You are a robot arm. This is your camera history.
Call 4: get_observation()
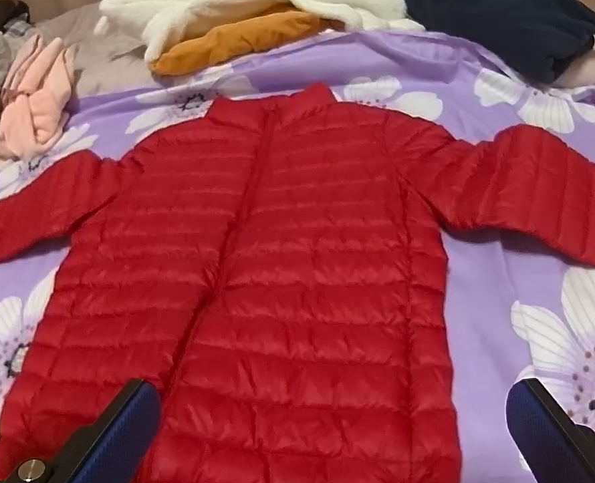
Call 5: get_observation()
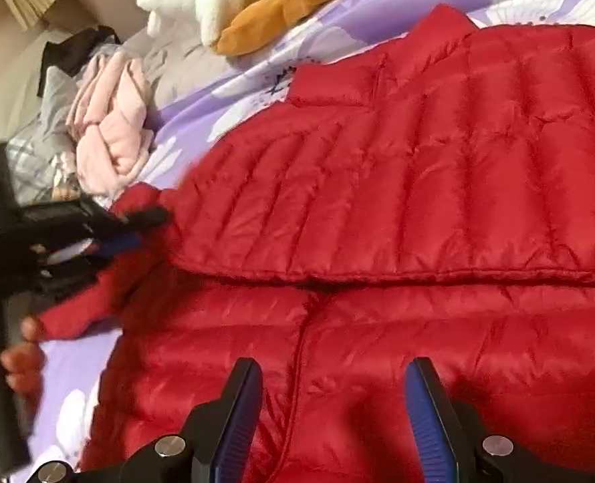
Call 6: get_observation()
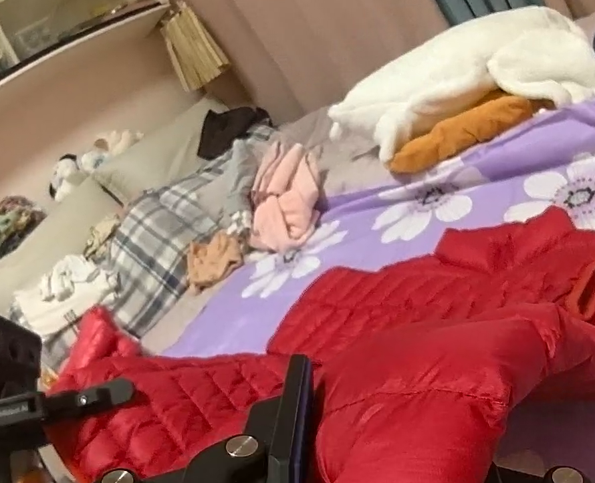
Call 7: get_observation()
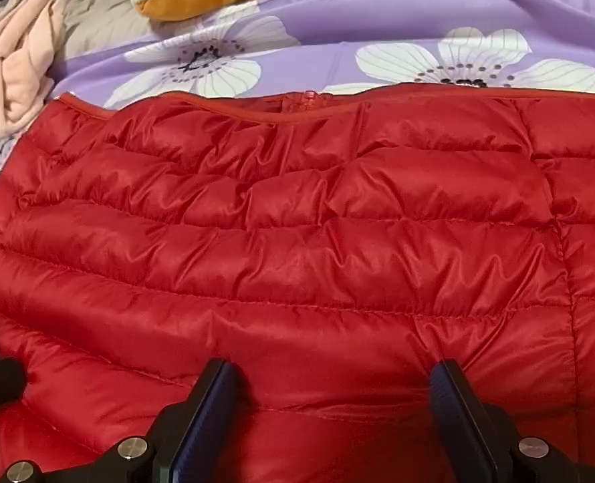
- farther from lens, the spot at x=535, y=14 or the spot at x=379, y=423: The spot at x=535, y=14
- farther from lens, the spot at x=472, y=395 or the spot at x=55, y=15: The spot at x=55, y=15
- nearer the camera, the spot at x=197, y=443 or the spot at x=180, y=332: The spot at x=197, y=443
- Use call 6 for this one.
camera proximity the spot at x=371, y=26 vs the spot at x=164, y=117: The spot at x=371, y=26
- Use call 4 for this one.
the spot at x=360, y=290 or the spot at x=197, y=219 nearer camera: The spot at x=360, y=290
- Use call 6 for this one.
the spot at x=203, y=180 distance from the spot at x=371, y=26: 85 cm
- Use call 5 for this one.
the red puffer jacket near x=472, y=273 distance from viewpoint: 15 cm
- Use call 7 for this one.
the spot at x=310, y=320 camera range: 11 cm
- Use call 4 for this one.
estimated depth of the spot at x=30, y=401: 30 cm
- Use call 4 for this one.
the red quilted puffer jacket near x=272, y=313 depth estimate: 32 cm
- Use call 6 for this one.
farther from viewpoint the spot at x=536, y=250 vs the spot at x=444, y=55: The spot at x=444, y=55
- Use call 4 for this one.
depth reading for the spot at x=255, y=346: 29 cm
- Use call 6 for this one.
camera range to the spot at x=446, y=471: 6 cm
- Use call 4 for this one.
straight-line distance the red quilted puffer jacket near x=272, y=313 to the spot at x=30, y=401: 25 cm
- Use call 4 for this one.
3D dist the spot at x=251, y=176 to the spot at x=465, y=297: 28 cm
